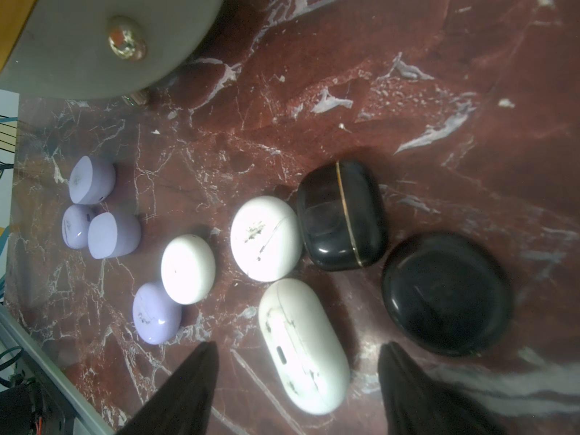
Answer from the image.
- What's farther from the viewpoint: the surface at (321, 69) or the oblong white case seen at (304, 350)?
- the surface at (321, 69)
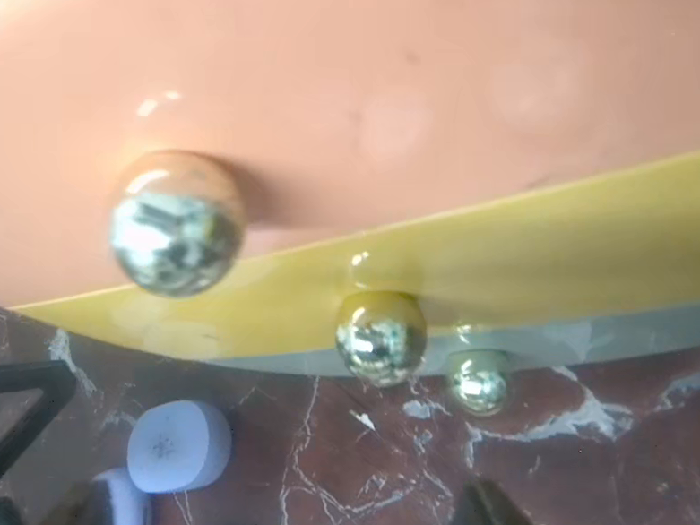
- What's farther from the viewpoint: the surface at (437, 426) or the surface at (87, 495)?
- the surface at (437, 426)
